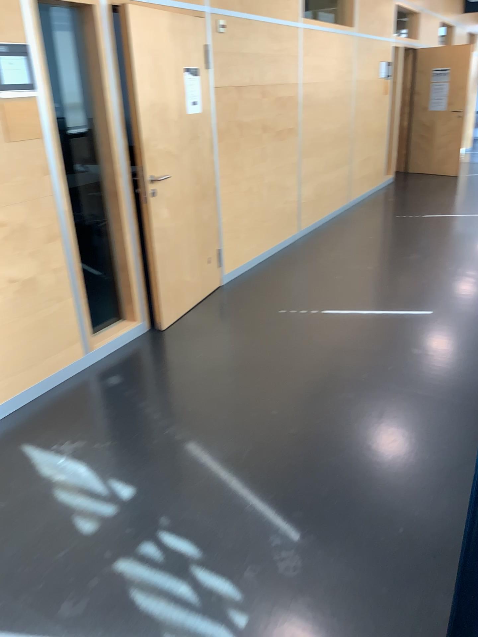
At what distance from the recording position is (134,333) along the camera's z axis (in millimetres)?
3646

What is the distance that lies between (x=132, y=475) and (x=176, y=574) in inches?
23.1

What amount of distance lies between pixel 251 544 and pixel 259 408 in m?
0.91

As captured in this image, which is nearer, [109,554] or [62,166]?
[109,554]

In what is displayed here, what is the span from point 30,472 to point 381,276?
3.24m

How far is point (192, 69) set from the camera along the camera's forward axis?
3.74 m

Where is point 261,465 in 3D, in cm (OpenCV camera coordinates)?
(10, 68, 236)

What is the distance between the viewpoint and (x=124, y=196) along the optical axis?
339 cm

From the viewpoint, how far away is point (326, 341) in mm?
3465

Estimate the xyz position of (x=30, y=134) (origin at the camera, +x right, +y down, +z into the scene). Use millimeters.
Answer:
(-1054, -898, 2688)

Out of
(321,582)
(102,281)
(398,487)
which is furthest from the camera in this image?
(102,281)

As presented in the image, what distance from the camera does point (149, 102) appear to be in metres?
3.36

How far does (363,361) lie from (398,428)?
27.4 inches

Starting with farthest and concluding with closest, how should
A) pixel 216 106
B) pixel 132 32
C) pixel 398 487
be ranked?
pixel 216 106, pixel 132 32, pixel 398 487

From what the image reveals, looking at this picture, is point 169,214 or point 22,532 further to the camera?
point 169,214

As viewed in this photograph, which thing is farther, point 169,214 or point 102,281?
point 169,214

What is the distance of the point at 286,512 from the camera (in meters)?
2.08

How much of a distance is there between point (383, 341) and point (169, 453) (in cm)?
166

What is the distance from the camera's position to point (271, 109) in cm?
476

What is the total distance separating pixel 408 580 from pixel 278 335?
6.42 ft

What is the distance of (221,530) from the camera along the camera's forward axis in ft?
6.62

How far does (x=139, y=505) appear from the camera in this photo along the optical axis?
216 centimetres

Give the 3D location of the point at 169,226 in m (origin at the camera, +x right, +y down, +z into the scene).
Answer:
(-0.48, -0.60, 3.72)
